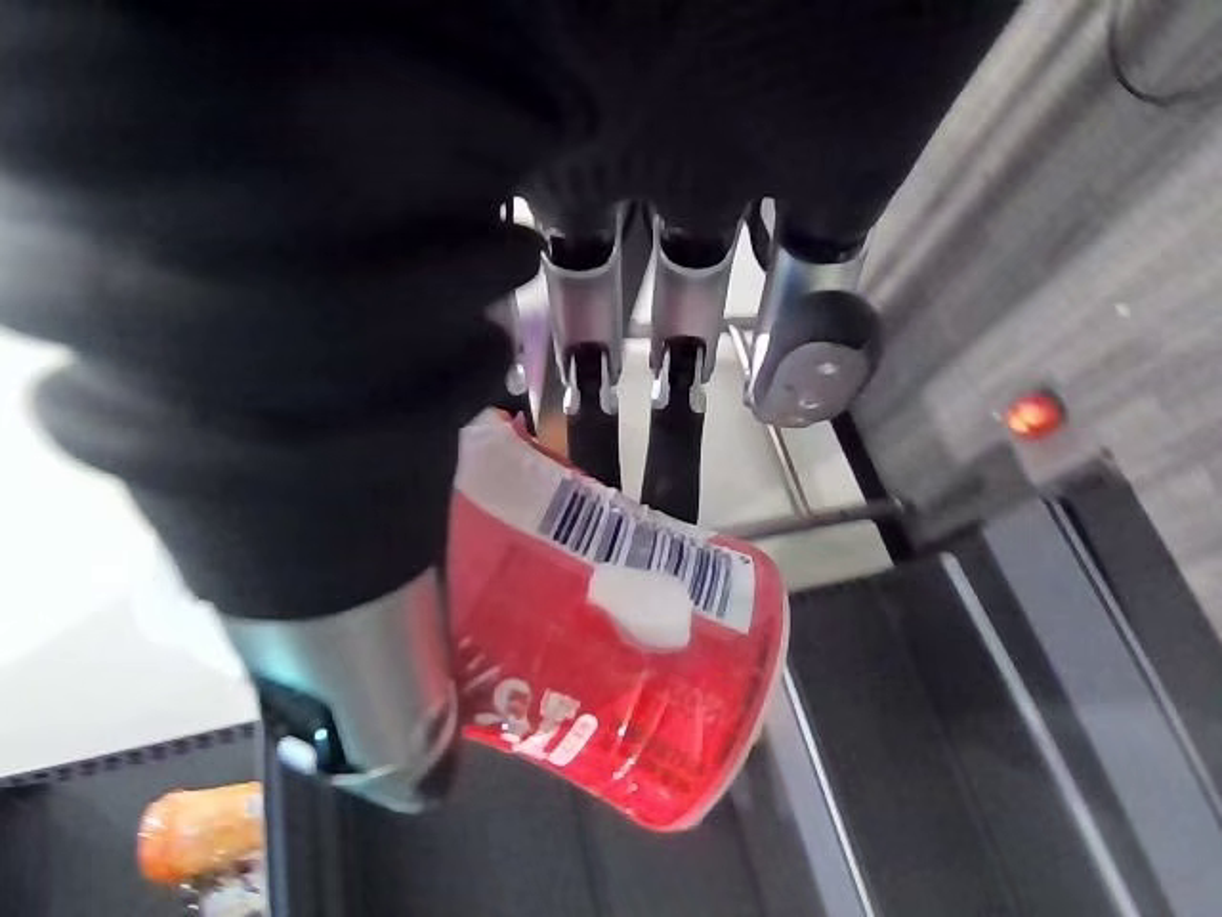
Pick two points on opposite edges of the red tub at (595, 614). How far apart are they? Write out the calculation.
Physical size ≈ 5.0 cm
Opposite edges: (524, 759), (647, 511)
Size in pixels = √((647 - 524)² + (759 - 511)²) = 277 px
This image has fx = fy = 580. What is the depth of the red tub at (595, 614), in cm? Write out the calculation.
Distance = focal length × physical size / size in pixels = 580 × 5.0 / 277 = 10.5 cm
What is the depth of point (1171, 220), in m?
0.649
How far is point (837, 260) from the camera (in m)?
0.103
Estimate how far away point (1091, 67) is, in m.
0.678
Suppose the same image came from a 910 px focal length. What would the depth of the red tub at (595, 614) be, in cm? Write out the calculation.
Distance = focal length × physical size / size in pixels = 910 × 5.0 / 277 = 16.4 cm
